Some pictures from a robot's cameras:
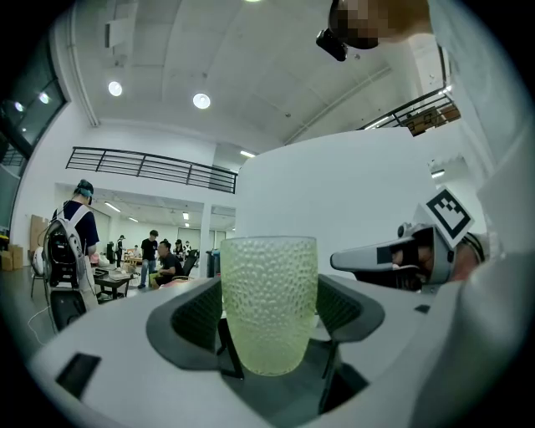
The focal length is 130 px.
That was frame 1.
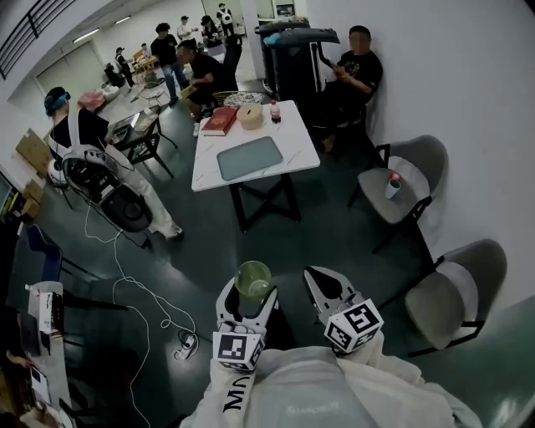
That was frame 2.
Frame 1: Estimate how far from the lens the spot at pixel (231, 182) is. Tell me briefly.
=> About 414 cm.
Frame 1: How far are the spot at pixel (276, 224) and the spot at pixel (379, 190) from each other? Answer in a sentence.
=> I get 149 cm.
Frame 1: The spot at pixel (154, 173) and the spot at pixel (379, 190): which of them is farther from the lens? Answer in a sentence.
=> The spot at pixel (154, 173) is further away.
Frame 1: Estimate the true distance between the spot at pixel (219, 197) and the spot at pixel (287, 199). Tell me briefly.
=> 249 cm or so.
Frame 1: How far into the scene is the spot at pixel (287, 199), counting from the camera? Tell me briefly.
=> About 193 cm from the camera.
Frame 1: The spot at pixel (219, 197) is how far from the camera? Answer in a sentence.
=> I'd estimate 366 cm.
